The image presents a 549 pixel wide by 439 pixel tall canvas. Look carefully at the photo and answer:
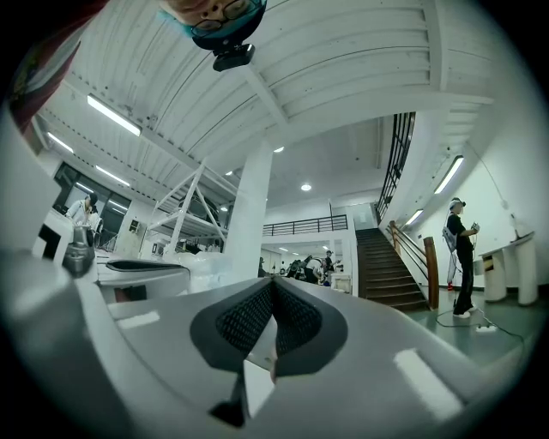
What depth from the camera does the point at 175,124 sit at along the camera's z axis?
1490mm

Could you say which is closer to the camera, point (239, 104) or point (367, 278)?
point (239, 104)

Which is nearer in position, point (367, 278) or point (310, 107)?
point (310, 107)

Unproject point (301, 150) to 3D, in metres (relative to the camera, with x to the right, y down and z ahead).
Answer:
(1.029, -2.527, 4.821)

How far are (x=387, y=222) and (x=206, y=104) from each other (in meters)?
5.743

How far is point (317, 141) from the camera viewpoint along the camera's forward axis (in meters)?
4.400

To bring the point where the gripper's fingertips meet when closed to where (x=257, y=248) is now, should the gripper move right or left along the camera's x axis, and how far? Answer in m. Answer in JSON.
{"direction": "left", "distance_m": 0.161}

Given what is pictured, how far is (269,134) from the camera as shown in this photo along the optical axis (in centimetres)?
157.8

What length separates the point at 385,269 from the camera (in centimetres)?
253.6

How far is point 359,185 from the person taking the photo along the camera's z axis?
18.510 ft

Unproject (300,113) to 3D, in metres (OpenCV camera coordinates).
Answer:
(0.316, -1.270, 1.388)

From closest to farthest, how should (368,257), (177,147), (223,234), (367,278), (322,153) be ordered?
(223,234) < (177,147) < (367,278) < (368,257) < (322,153)

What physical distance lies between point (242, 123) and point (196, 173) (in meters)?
1.103

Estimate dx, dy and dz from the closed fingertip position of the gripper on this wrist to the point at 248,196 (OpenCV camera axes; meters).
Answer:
(-0.258, -0.218, 1.125)

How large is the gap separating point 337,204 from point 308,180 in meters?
2.168

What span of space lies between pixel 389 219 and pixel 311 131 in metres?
4.201

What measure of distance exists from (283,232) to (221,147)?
18.877 feet

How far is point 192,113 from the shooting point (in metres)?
1.366

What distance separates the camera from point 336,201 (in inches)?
271.36

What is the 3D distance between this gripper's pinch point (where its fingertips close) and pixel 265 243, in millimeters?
7206

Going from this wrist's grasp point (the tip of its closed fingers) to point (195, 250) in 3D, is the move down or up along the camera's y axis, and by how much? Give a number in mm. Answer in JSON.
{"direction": "down", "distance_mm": 366}

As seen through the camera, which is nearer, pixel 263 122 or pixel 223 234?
pixel 223 234

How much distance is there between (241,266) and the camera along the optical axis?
1020mm

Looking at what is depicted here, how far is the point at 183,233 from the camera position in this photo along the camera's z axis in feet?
5.370

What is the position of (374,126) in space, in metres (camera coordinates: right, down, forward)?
(3.563, -3.155, 3.466)

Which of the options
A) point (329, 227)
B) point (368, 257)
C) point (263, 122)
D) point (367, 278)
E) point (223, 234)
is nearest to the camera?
point (223, 234)

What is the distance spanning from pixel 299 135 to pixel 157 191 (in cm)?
478.3
